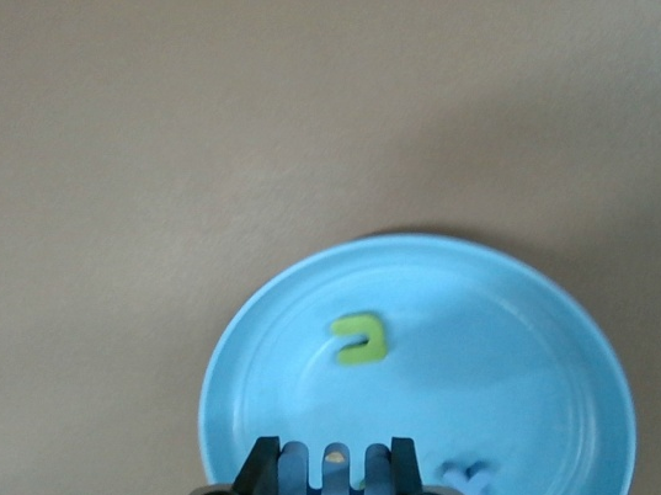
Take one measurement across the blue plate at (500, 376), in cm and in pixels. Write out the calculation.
Physical size ≈ 18.3 cm
Edges: (220, 340), (633, 413)
Apparent size = √((633 - 220)² + (413 - 340)²) = 419 px
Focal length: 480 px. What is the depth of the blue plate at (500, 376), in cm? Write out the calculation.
Depth = focal length × physical size / apparent size = 480 × 18.3 / 419 = 21.0 cm
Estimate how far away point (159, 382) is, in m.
0.261
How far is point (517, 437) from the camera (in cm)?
23.6
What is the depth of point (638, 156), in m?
0.205
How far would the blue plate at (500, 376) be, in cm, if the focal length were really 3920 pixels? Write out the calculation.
Depth = focal length × physical size / apparent size = 3920 × 18.3 / 419 = 171.2 cm
